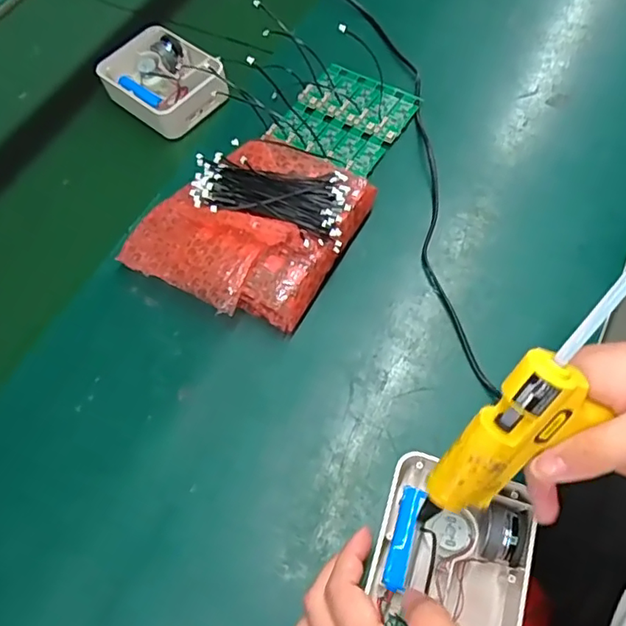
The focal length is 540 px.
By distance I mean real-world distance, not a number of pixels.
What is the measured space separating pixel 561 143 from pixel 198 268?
396 millimetres

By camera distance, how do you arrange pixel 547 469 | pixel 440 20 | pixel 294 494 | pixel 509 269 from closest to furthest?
pixel 547 469 < pixel 294 494 < pixel 509 269 < pixel 440 20

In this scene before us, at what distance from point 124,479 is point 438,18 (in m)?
0.622

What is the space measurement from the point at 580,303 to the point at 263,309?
28.3 centimetres

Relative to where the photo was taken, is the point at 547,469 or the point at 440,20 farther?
the point at 440,20

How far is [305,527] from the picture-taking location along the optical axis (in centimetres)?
41.5

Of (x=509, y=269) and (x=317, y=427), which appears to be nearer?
(x=317, y=427)

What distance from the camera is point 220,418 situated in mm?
451

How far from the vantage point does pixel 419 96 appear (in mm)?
594

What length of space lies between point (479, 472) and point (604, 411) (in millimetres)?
79

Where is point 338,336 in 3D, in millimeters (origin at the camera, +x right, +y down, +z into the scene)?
(23, 21, 483)

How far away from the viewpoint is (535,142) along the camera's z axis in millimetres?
567

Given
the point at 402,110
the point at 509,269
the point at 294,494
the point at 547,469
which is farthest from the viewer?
the point at 402,110

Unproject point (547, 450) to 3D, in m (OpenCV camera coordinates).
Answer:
(0.136, 0.080, 0.314)

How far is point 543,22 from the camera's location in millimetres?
644

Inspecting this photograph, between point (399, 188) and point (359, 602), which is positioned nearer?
point (359, 602)

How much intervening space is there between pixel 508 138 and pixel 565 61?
132 millimetres

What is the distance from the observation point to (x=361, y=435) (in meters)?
0.442

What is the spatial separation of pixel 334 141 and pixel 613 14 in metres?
0.384

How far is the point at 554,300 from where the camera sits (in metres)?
0.488

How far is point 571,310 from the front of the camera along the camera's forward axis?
0.481 m

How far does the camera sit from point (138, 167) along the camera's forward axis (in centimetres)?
61.4

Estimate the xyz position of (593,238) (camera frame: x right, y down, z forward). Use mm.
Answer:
(266, -71, 512)
